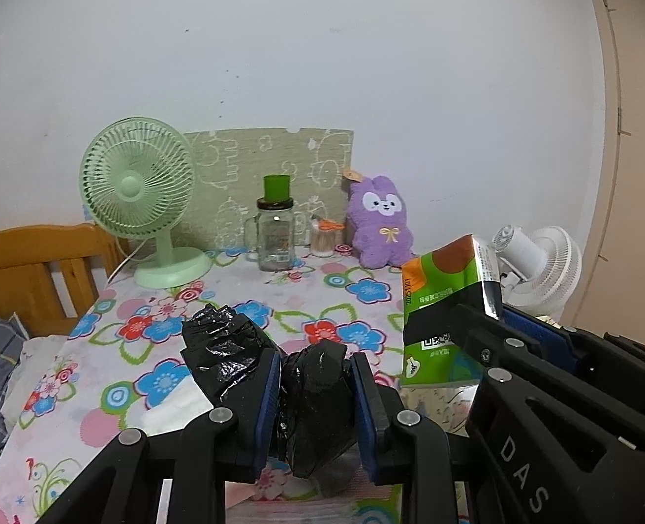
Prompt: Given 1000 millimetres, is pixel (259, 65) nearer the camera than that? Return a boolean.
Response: True

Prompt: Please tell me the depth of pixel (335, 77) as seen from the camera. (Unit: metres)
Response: I'd say 0.603 metres.

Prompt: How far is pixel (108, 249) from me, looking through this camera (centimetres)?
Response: Looks like 60.5 centimetres.

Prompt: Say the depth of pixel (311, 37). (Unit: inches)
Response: It's 21.7 inches away.

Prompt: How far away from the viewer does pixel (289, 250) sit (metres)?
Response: Its depth is about 0.604 metres.

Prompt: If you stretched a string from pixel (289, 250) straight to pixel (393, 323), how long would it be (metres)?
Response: Looks like 0.256 metres.

